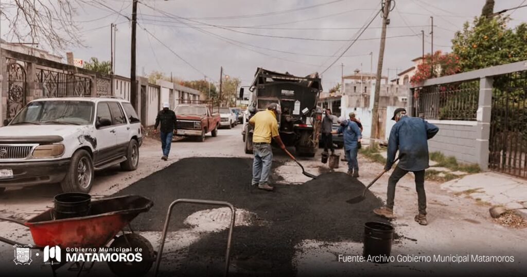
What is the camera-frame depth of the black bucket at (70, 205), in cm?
368.9
